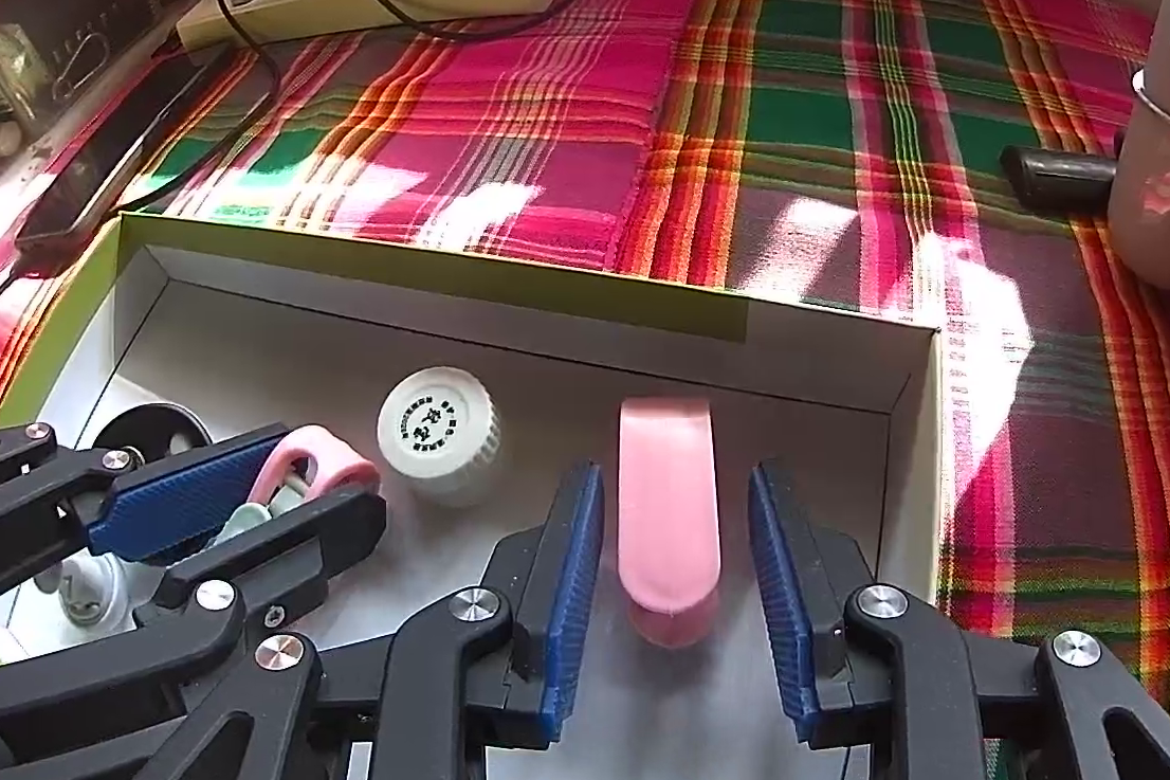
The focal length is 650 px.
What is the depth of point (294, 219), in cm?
19.2
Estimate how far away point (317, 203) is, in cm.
19.7
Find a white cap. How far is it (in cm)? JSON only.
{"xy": [441, 439], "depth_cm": 12.5}
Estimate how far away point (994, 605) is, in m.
0.12
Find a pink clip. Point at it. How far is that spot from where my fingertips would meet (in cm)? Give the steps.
Where the fingertips would meet: at (675, 495), depth ≈ 12.9 cm
Pink clip: at (664, 496), depth ≈ 11.2 cm
Ahead = object depth − fingertip depth = 11.2 − 12.9 = -1.7 cm
Right of the fingertips ≈ -0.2 cm
Down from the fingertips ≈ -0.5 cm
Total distance = √(ahead² + right² + down²) = √((-1.7)² + (-0.2)² + (-0.5)²) = 1.8 cm
